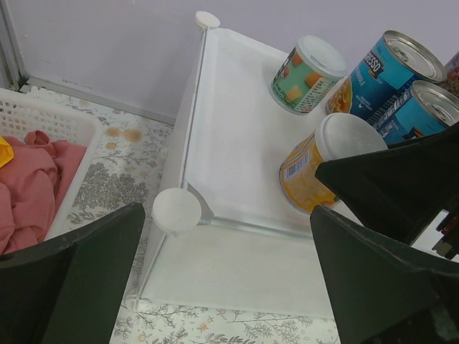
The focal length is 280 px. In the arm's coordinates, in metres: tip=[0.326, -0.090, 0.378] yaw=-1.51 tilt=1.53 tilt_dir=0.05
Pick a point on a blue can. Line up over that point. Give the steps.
Blue can: pixel (426, 109)
Going straight down, the gripper lands at: (140, 325)
Error right in the picture ≈ 0.166 m
Error up in the picture ≈ 0.111 m
Picture right, in the arm's axes = (cos(yaw), sin(yaw)) = (cos(-1.51), sin(-1.51)) = (0.061, -0.998)
Picture up, in the arm's axes = (-sin(yaw), cos(yaw)) = (0.998, 0.061)
Move = error right × picture right + error up × picture up = 0.166 × (0.061, -0.998) + 0.111 × (0.998, 0.061) = (0.121, -0.159) m
Target = tip + move = (0.326, -0.090) + (0.121, -0.159) = (0.447, -0.249) m
Length of the move = √(0.121² + (-0.159)²) = 0.200 m
Lined up before moving (within 0.02 m)? 0.200 ≥ 0.02, so no
